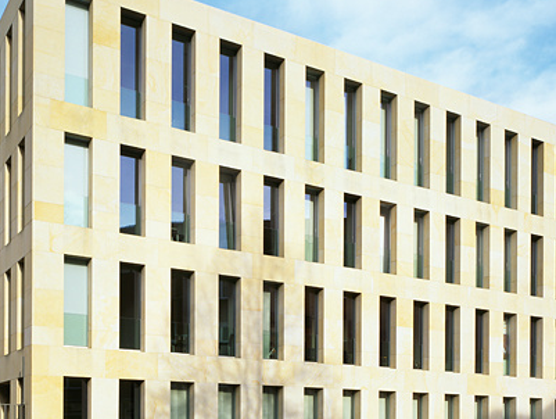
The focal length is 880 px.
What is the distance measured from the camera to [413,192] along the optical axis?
3153 centimetres

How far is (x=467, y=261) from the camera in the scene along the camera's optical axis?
108 feet

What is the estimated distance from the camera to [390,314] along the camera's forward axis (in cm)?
3064

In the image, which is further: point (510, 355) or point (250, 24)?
point (510, 355)

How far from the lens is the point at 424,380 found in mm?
30994

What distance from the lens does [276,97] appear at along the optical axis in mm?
29011

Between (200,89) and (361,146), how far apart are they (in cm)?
648

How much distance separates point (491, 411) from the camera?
33117 mm

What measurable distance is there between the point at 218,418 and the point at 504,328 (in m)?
13.7

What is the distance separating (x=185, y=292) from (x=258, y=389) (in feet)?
12.2

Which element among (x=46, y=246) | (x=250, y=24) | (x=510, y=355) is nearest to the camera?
(x=46, y=246)

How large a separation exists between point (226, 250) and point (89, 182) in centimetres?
452

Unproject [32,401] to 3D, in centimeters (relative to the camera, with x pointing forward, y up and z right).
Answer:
(2295, -492, -626)

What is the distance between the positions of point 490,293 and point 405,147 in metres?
6.95

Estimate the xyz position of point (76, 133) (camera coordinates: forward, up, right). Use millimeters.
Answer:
(24589, 2049, -5450)

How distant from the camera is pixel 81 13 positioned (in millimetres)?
25526

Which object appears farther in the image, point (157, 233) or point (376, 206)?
point (376, 206)

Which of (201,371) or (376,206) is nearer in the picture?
(201,371)

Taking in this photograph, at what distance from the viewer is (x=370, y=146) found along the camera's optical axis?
3050 cm

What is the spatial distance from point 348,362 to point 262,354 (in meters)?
3.75

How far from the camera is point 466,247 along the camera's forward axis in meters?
33.0

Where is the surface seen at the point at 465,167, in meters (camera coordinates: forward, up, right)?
(33.42, 1.63, 7.20)

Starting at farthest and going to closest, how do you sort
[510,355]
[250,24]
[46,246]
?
[510,355]
[250,24]
[46,246]
